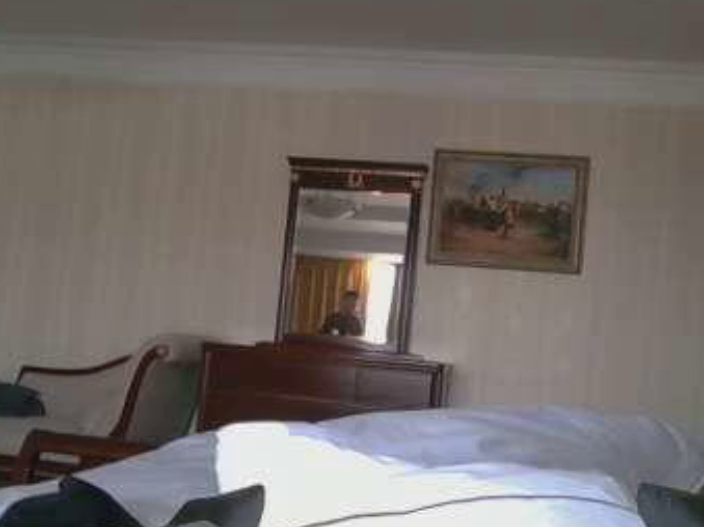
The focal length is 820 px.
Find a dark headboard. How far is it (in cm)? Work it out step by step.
Position in the image: (287, 380)
Edge pixels: (201, 388), (444, 372)
Apparent span = √((444 - 201)² + (388 - 372)²) = 244 px
Physical span ≈ 111.2 cm
Depth = focal length · physical span / apparent span = 820 · 111.2 / 244 = 373.7 cm
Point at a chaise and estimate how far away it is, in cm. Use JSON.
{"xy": [117, 407], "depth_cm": 356.4}
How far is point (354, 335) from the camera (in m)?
4.090
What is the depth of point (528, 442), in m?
1.186
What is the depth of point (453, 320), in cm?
405.2
